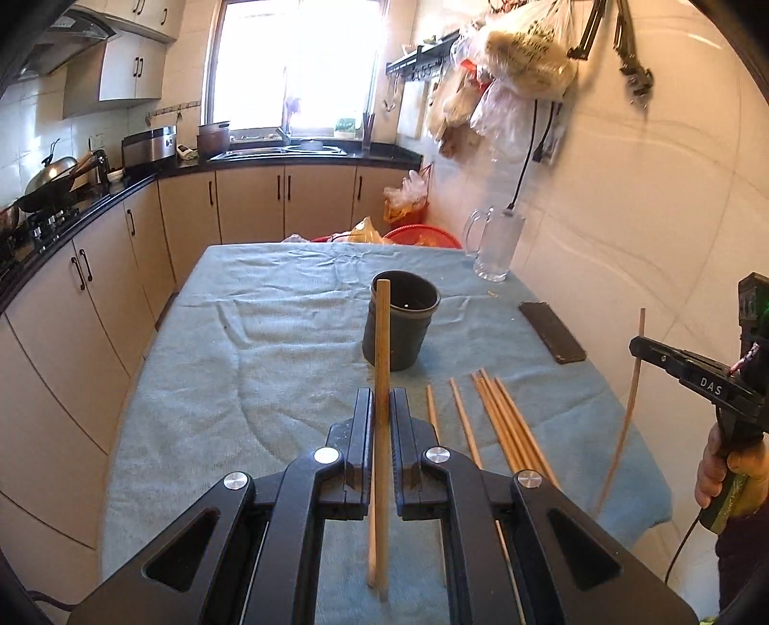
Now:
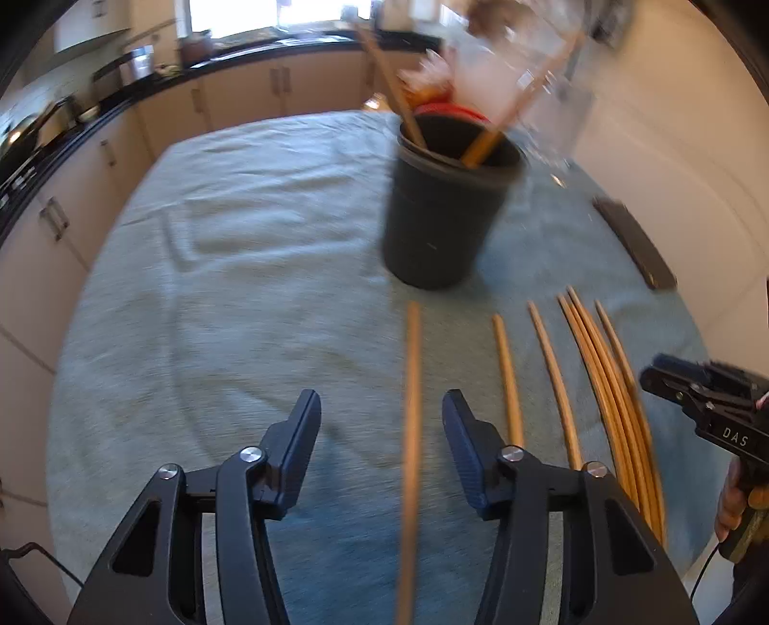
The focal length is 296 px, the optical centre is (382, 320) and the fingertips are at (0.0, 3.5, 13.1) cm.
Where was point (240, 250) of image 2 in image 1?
[278, 341]
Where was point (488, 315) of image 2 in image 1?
[423, 385]
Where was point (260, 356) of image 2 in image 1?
[297, 399]
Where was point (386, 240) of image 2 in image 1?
[366, 343]
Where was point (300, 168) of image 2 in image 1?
[311, 290]
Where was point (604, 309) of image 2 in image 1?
[503, 381]
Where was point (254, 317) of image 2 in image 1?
[291, 379]
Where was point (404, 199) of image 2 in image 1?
[375, 323]
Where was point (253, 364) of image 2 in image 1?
[293, 402]
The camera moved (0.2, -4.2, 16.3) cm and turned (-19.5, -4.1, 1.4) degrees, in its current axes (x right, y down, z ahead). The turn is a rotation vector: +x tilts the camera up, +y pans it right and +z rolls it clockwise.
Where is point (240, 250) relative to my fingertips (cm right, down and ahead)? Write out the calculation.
In image 1: (278, 341)
Lens distortion: too large to triangulate
Estimated depth ~ 21.4 cm
Right of the camera ~ -11.4 cm
Down from the camera ~ -5.6 cm
Offset = (right, down, depth) - fingertips = (-11.4, -5.6, 21.4) - (0.0, 3.5, 13.1) = (-11.4, -9.1, 8.3) cm
Would closing now pinch that exact spot? no
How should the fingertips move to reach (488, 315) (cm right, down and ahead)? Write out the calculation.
In image 1: (423, 385)
Lens distortion: too large to triangulate
Estimated depth ~ 20.0 cm
Right of the camera ~ 7.5 cm
Down from the camera ~ -0.3 cm
Offset = (right, down, depth) - fingertips = (7.5, -0.3, 20.0) - (0.0, 3.5, 13.1) = (7.5, -3.8, 6.9) cm
Would closing now pinch that exact spot? no
